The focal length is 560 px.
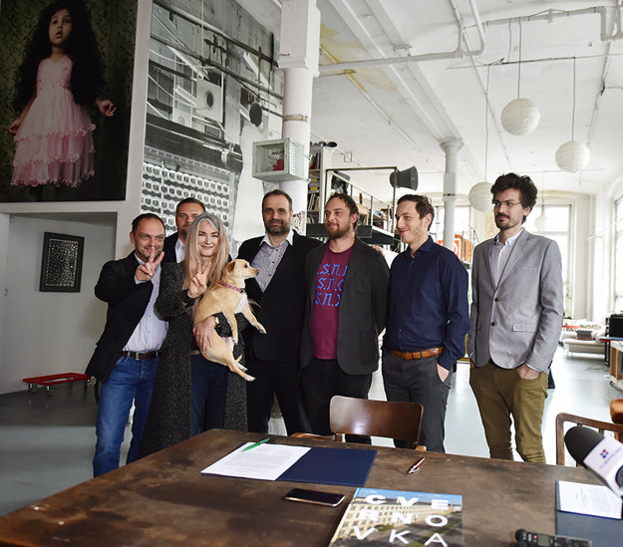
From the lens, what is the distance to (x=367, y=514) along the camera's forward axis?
4.49 ft

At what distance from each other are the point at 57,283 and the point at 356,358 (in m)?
5.18

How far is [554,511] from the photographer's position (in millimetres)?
1438

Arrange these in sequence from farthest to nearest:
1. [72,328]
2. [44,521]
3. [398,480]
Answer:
[72,328], [398,480], [44,521]

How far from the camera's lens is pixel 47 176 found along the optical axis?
5.87 metres

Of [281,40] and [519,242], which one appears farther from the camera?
[281,40]

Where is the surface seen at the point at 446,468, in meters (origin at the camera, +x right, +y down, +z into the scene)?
(0.42, 0.60, 1.74)

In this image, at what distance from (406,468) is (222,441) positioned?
2.13 feet

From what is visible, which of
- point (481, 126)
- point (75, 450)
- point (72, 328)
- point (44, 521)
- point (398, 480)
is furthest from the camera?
point (481, 126)

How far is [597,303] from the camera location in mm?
17562

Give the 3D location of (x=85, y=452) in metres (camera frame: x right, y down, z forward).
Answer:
(-1.77, 1.40, 4.40)

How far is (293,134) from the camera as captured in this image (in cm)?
472

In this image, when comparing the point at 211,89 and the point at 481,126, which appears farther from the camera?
the point at 481,126

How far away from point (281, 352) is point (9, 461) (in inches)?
96.1

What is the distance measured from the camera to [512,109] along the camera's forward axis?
675 centimetres

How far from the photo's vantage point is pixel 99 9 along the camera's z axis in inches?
224

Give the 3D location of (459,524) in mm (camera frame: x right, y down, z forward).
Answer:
(347, 590, 1322)

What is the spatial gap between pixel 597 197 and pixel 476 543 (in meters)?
19.1

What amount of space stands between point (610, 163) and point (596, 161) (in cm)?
37

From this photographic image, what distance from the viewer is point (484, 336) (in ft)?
9.74

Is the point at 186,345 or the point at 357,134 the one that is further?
the point at 357,134

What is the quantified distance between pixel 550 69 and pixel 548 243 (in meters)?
6.88

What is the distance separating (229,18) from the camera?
20.8 feet
